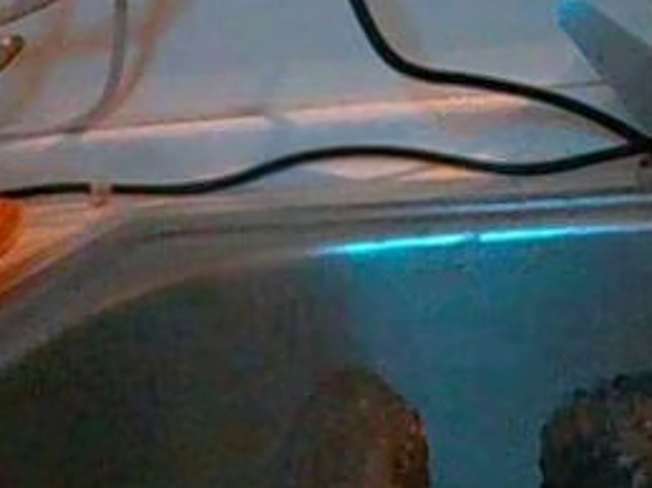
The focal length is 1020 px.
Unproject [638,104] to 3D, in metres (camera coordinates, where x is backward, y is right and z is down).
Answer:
(-0.398, 0.126, -0.056)

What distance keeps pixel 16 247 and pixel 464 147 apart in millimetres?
216

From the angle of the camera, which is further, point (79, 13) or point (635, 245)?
point (79, 13)

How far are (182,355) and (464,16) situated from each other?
21.7 cm

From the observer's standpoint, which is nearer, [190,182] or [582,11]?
[582,11]

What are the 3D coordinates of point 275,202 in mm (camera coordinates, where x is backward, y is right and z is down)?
(-495, -23, -19)

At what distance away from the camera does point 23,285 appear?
0.425m

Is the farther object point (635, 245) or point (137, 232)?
point (137, 232)

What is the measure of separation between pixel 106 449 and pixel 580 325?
7.80 inches

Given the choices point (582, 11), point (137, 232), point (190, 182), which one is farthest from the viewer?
point (190, 182)

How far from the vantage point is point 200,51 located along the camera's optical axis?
54.7 cm

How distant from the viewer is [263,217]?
47.2cm

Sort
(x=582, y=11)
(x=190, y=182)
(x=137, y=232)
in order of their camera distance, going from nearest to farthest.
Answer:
(x=582, y=11) → (x=137, y=232) → (x=190, y=182)

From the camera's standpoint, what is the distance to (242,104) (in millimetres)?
547

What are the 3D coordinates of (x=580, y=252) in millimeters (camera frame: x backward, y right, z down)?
(-409, 106, 4)

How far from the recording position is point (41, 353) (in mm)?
371

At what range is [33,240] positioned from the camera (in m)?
0.486

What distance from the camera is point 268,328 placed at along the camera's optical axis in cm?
43.3

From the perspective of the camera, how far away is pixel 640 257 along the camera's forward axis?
0.402 m

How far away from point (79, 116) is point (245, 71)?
4.01 inches

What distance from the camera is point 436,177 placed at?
0.495m

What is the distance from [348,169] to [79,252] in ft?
0.457

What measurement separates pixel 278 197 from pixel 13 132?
0.178 m
